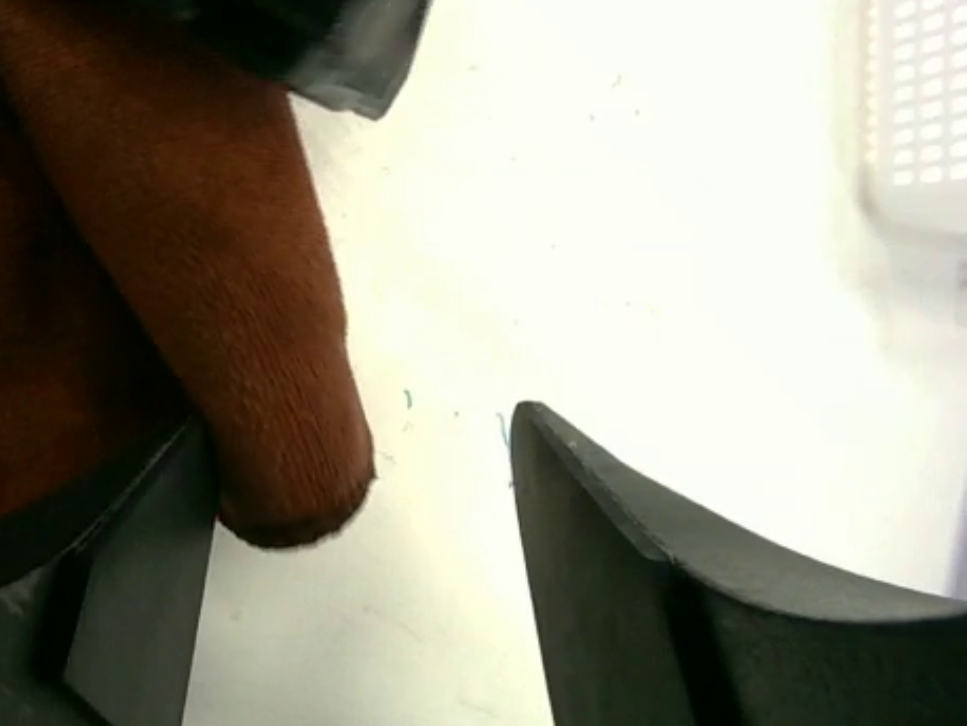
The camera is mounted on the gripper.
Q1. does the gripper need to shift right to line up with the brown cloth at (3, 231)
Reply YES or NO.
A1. NO.

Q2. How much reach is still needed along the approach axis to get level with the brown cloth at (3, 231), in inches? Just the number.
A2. 1.0

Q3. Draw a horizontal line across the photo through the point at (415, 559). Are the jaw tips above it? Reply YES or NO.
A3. YES.

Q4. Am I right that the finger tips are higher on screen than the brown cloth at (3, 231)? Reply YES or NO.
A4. NO.

